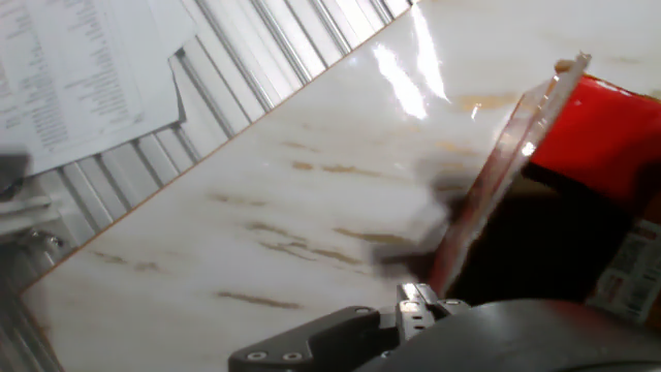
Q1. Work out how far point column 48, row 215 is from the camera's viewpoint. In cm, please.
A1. ~49.5 centimetres

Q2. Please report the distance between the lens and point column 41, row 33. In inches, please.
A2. ~18.8 inches

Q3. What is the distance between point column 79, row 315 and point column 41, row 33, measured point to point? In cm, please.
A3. ~29.7 centimetres

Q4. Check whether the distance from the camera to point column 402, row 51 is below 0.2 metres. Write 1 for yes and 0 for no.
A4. 0

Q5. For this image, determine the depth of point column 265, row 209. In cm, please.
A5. ~45.3 centimetres

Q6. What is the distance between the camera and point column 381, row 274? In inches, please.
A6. ~17.3 inches

